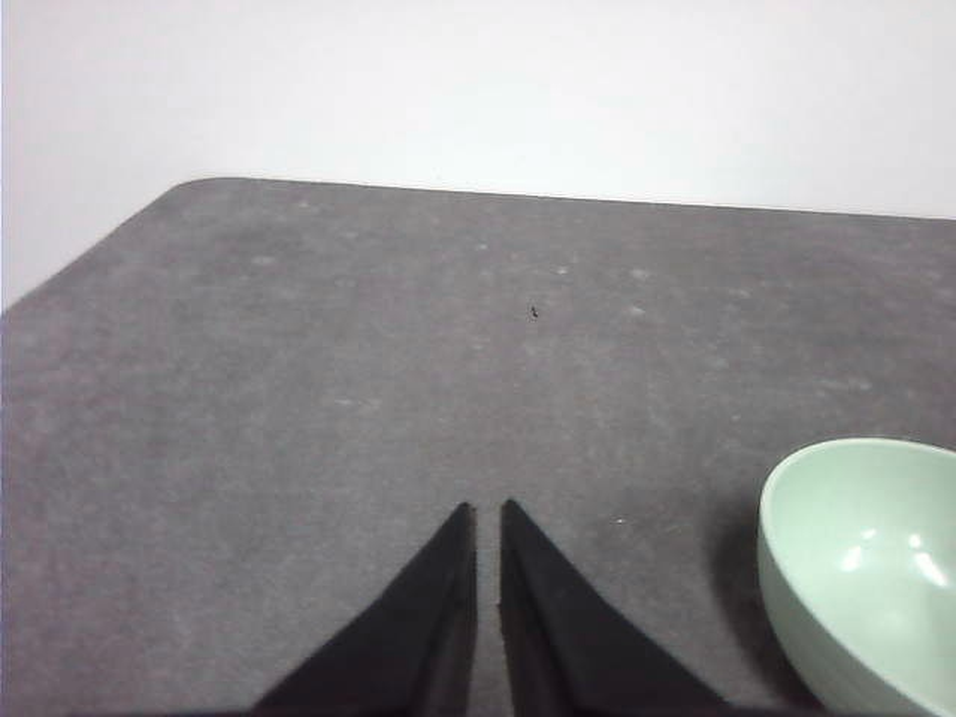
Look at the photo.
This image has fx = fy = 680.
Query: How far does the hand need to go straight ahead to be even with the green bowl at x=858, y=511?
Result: 13.2 cm forward.
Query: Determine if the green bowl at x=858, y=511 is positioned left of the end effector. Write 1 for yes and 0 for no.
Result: 0
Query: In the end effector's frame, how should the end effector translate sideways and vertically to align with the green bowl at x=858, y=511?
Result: 14.8 cm right / 8.4 cm down.
